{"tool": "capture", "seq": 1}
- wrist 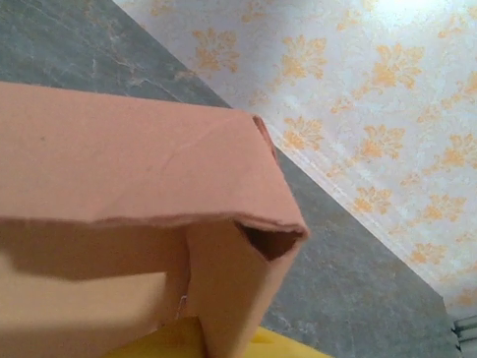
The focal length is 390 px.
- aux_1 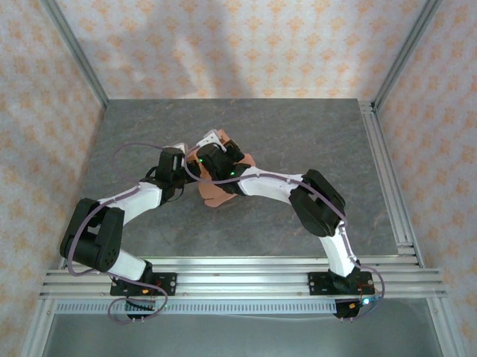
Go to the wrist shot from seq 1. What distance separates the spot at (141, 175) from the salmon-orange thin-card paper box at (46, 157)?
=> 15 mm.
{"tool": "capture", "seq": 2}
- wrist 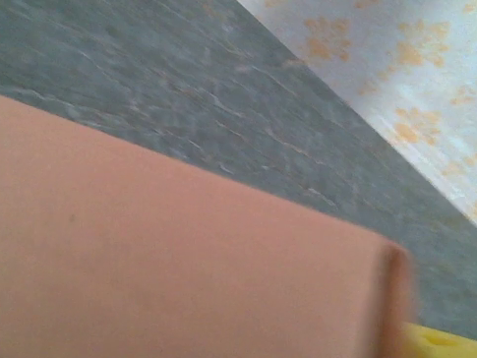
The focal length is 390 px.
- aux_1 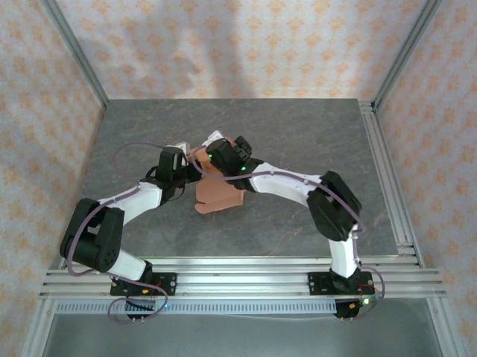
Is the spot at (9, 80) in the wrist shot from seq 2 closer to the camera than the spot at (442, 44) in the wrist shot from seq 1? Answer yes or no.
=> Yes.
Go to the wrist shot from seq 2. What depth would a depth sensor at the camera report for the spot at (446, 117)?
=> 429 mm.
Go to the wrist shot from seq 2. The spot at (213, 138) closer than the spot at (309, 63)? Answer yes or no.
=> Yes.
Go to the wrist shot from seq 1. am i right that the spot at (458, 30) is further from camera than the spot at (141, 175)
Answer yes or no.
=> Yes.
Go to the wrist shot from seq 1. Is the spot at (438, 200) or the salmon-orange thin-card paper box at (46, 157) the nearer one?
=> The salmon-orange thin-card paper box at (46, 157).
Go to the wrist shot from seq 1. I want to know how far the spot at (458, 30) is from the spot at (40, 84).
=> 368 mm.
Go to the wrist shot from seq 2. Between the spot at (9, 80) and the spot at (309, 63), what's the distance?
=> 314 mm.
